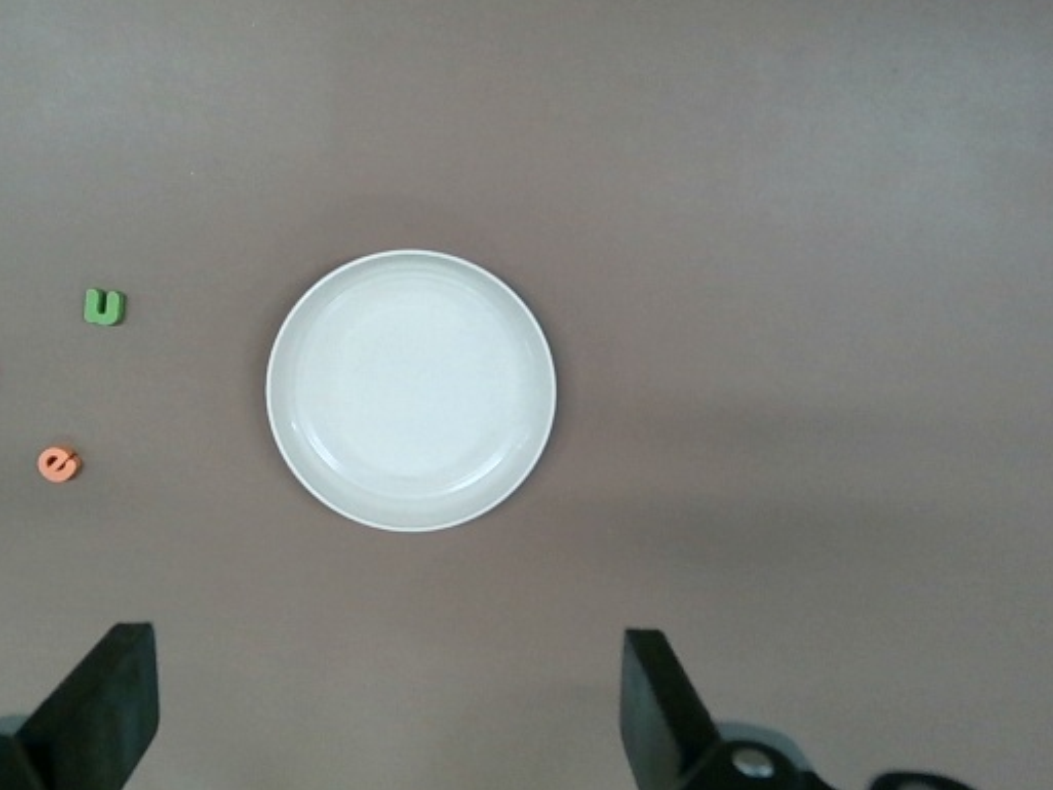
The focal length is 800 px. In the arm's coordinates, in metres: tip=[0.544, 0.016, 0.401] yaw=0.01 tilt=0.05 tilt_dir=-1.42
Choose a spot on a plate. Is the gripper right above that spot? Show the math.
Plate: at (409, 380)
Where the gripper would land: (423, 351)
Error right in the picture ≈ -0.010 m
Error up in the picture ≈ -0.021 m
Picture right, in the arm's axes = (cos(yaw), sin(yaw)) = (cos(0.01), sin(0.01)) = (1.000, 0.010)
Picture up, in the arm's axes = (-sin(yaw), cos(yaw)) = (-0.010, 1.000)
Move = error right × picture right + error up × picture up = -0.010 × (1.000, 0.010) + (-0.021) × (-0.010, 1.000) = (-0.010, -0.021) m
New position = tip + move = (0.544, 0.016) + (-0.010, -0.021) = (0.534, -0.005) m
Distance to move = √((-0.010)² + (-0.021)²) = 0.023 m
Lined up (within 0.02 m)? 0.023 ≥ 0.02, so no
